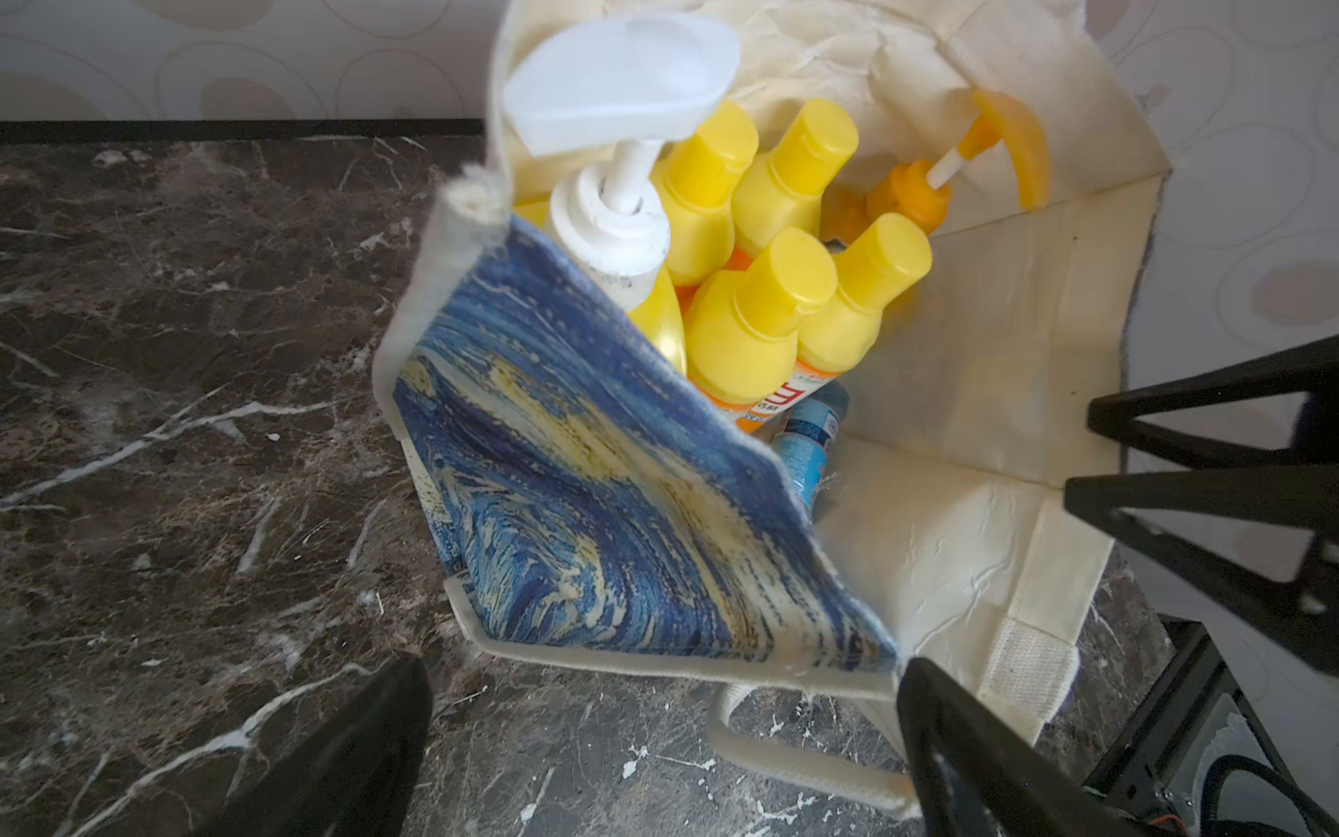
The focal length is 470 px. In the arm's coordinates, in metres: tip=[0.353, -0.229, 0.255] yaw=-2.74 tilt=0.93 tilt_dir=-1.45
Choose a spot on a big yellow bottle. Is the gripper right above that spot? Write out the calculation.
Big yellow bottle: at (746, 312)
Spot straight below the gripper: (535, 651)
Gap right in the picture ~ 0.039 m
Gap up in the picture ~ 0.108 m
Picture right, in the arm's axes = (cos(yaw), sin(yaw)) = (cos(-2.74), sin(-2.74)) = (-0.920, -0.391)
Picture up, in the arm's axes = (-sin(yaw), cos(yaw)) = (0.391, -0.920)
Move = gap right * picture right + gap up * picture up = 0.039 * (-0.920, -0.391) + 0.108 * (0.391, -0.920) = (0.006, -0.115) m
Target = tip + move = (0.353, -0.229) + (0.006, -0.115) = (0.359, -0.344) m
Distance to move = sqrt(0.006**2 + (-0.115)**2) = 0.115 m
Lined up (within 0.02 m)? 0.115 >= 0.02, so no
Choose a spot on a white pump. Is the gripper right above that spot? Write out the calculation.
White pump: at (625, 79)
Spot straight below the gripper: (535, 651)
Gap right in the picture ~ -0.024 m (as if seen from straight overhead; perspective puts the point's pixel right of the landing spot)
Gap up in the picture ~ 0.096 m
Picture right, in the arm's axes = (cos(yaw), sin(yaw)) = (cos(-2.74), sin(-2.74)) = (-0.920, -0.391)
Picture up, in the arm's axes = (-sin(yaw), cos(yaw)) = (0.391, -0.920)
Move = gap right * picture right + gap up * picture up = -0.024 * (-0.920, -0.391) + 0.096 * (0.391, -0.920) = (0.060, -0.079) m
Target = tip + move = (0.353, -0.229) + (0.060, -0.079) = (0.413, -0.308) m
Distance to move = sqrt(0.060**2 + (-0.079)**2) = 0.099 m
Lined up (within 0.02 m)? 0.099 >= 0.02, so no
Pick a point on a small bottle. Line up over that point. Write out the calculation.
Small bottle: at (802, 443)
Spot straight below the gripper: (535, 651)
Gap right in the picture ~ 0.186 m
Gap up in the picture ~ 0.138 m
Picture right, in the arm's axes = (cos(yaw), sin(yaw)) = (cos(-2.74), sin(-2.74)) = (-0.920, -0.391)
Picture up, in the arm's axes = (-sin(yaw), cos(yaw)) = (0.391, -0.920)
Move = gap right * picture right + gap up * picture up = 0.186 * (-0.920, -0.391) + 0.138 * (0.391, -0.920) = (-0.117, -0.200) m
Target = tip + move = (0.353, -0.229) + (-0.117, -0.200) = (0.236, -0.429) m
Distance to move = sqrt((-0.117)**2 + (-0.200)**2) = 0.232 m
Lined up before moving (within 0.02 m)? 0.232 >= 0.02, so no
